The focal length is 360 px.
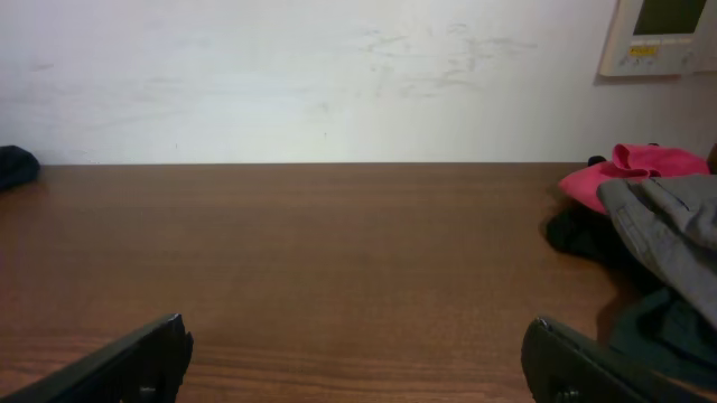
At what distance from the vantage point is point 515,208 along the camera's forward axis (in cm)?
48.6

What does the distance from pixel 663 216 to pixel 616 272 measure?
0.227ft

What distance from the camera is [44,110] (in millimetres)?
618

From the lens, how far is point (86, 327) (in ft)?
1.07

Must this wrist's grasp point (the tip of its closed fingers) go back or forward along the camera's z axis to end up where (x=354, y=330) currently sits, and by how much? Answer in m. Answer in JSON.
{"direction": "forward", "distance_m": 0.220}

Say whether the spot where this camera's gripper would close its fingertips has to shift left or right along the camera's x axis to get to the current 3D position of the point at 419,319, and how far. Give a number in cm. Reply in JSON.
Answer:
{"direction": "right", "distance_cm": 5.8}

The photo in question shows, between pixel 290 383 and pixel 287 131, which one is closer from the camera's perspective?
pixel 290 383

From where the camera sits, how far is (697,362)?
0.884ft

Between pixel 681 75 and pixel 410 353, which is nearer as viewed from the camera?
pixel 410 353

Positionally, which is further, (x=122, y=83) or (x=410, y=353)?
(x=122, y=83)

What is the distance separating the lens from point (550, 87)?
559 millimetres

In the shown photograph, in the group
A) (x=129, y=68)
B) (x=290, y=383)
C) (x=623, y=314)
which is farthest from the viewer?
(x=129, y=68)

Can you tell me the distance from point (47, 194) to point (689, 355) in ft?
2.62

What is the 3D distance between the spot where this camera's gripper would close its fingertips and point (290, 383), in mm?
211

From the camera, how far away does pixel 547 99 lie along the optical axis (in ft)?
1.86

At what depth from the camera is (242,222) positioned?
0.48 meters

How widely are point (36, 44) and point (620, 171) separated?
0.86 metres

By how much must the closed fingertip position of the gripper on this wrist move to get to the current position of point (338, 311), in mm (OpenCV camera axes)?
(-15, 68, 240)

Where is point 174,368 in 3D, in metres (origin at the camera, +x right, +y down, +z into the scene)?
(-0.044, 0.041, 0.088)

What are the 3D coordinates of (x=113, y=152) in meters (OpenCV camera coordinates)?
(-0.436, -0.086, 0.651)

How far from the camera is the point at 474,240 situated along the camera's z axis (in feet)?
1.40

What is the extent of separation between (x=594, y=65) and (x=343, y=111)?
15.22 inches

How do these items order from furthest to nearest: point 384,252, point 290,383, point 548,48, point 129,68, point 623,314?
point 129,68, point 548,48, point 384,252, point 623,314, point 290,383

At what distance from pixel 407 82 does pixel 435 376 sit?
43.3 centimetres

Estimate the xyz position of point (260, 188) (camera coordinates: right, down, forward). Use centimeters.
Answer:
(-14.5, -1.8, 55.7)

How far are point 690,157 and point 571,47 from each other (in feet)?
0.70

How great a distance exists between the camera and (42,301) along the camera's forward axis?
0.36 m
